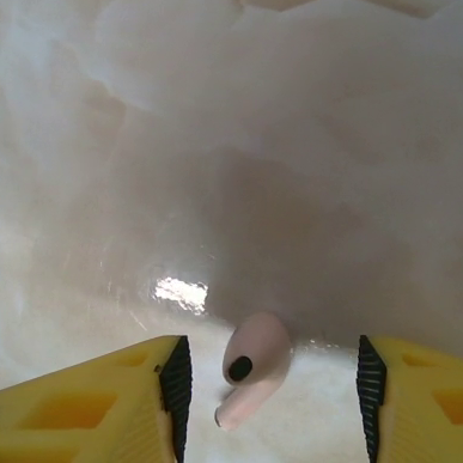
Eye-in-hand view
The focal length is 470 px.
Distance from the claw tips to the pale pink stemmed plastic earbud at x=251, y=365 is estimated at 5 millimetres.
